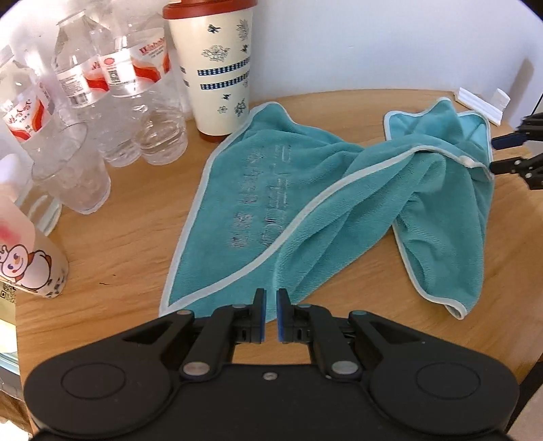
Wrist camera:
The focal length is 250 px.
camera-to-plain white wall at (373, 44) distance	280 millimetres.
estimated depth of pixel (328, 163)	253 millimetres.
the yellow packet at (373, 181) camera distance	Not in view.
